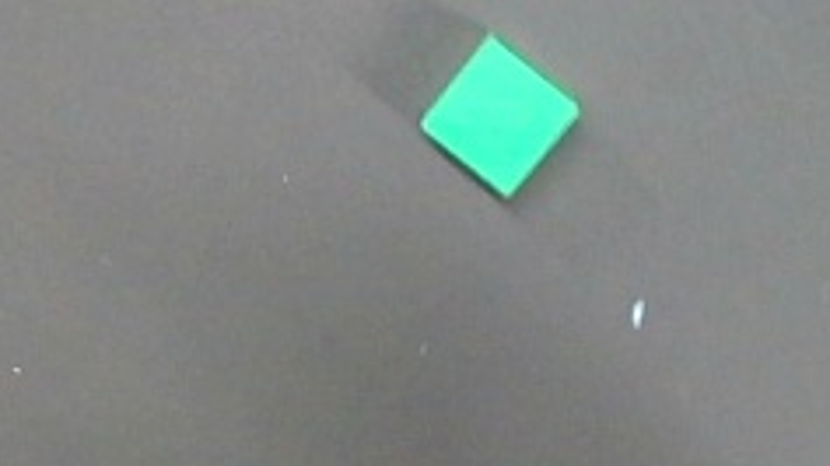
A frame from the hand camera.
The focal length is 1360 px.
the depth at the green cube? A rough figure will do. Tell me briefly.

I'd estimate 44 centimetres.

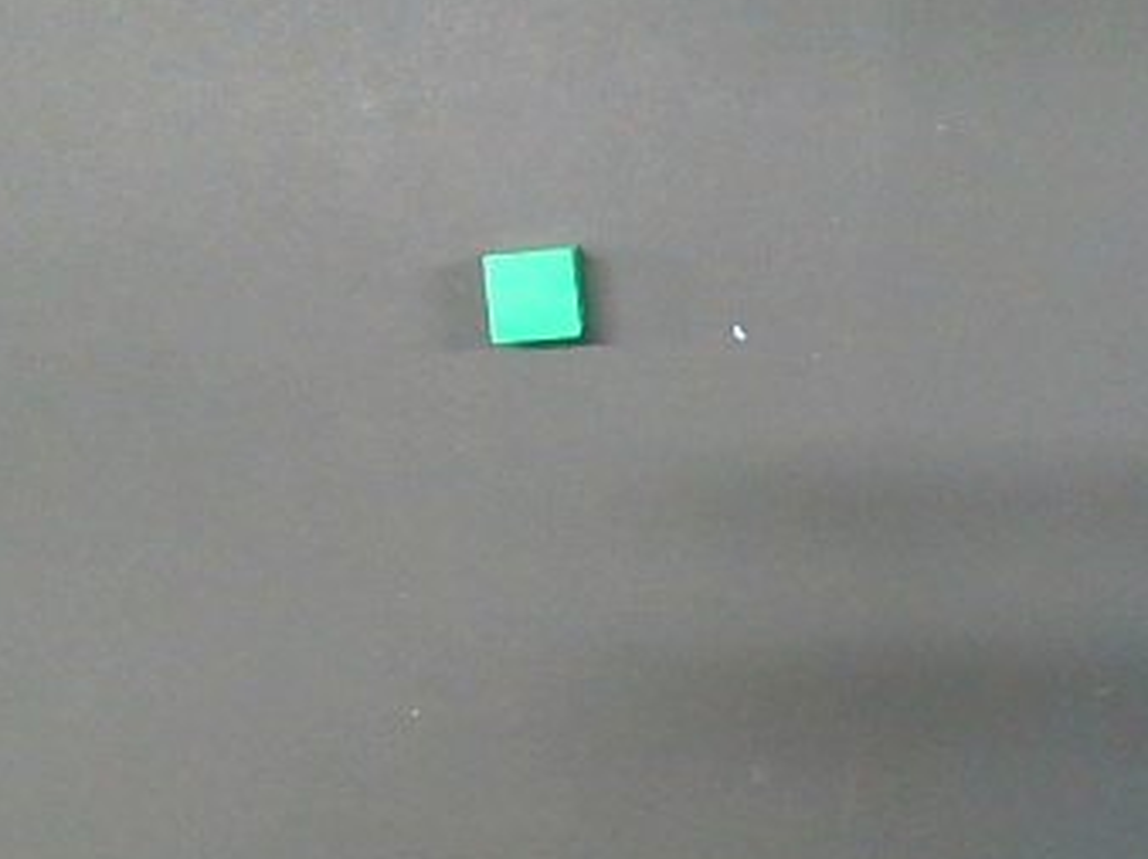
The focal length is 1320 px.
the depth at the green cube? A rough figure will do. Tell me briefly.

I'd estimate 53 centimetres.

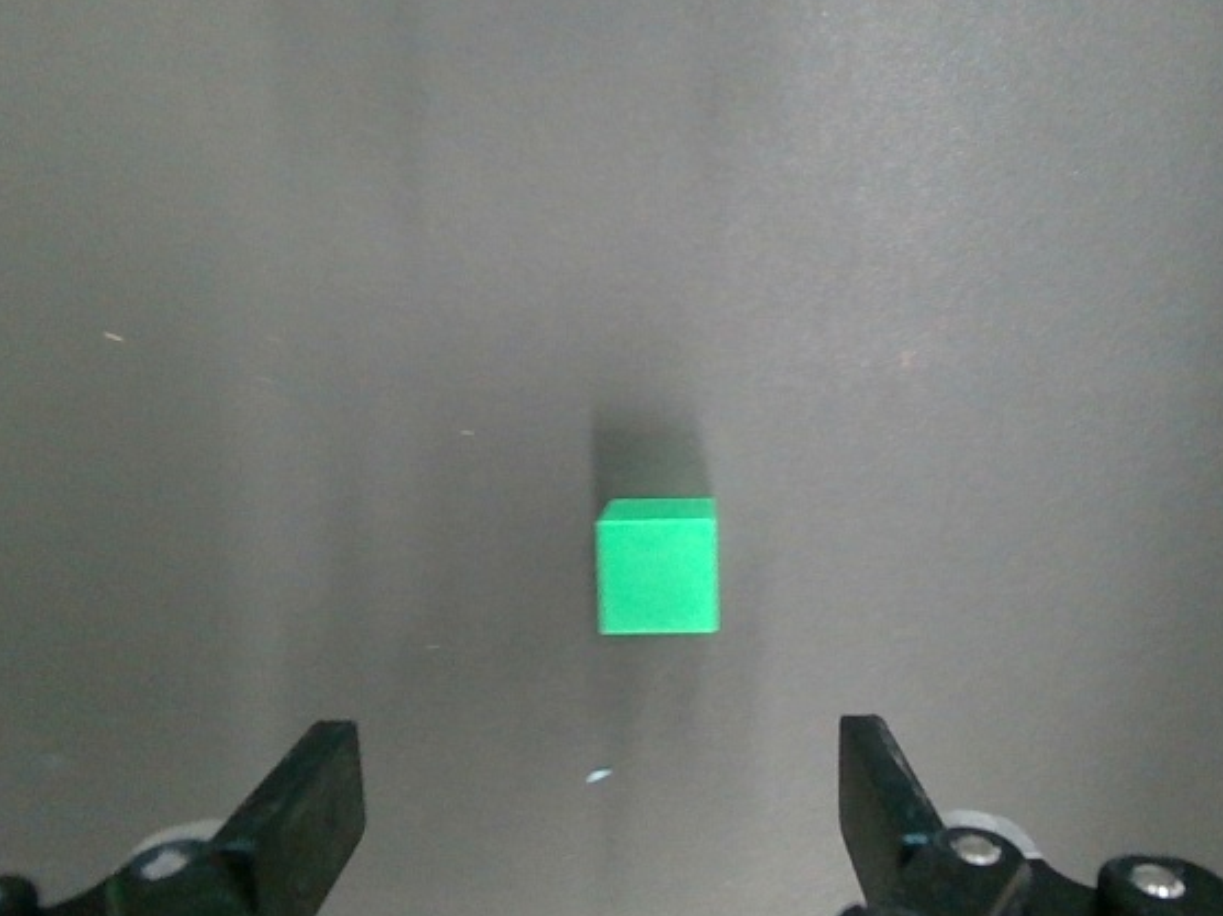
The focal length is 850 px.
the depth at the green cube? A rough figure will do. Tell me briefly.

I'd estimate 25 centimetres.

